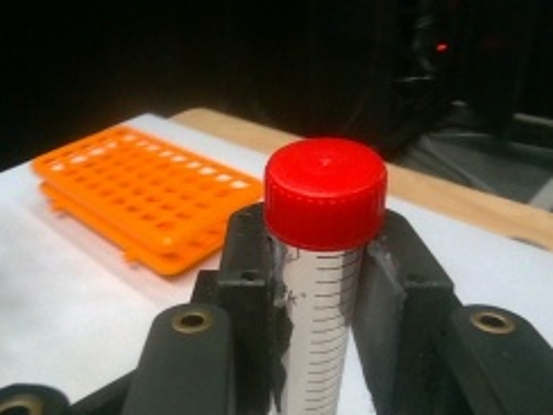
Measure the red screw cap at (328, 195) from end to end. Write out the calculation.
Actual size ≈ 1.7 cm
Endpoints: (266, 195), (384, 195)
Apparent size = 384 - 266 = 118 px
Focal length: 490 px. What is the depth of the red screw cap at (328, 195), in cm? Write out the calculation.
Depth = focal length * actual size / apparent size = 490 * 1.7 / 118 = 7.1 cm
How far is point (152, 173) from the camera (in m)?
0.486
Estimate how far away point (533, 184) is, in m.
1.689
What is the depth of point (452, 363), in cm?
6.4
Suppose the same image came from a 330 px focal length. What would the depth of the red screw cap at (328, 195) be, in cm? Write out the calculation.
Depth = focal length * actual size / apparent size = 330 * 1.7 / 118 = 4.8 cm
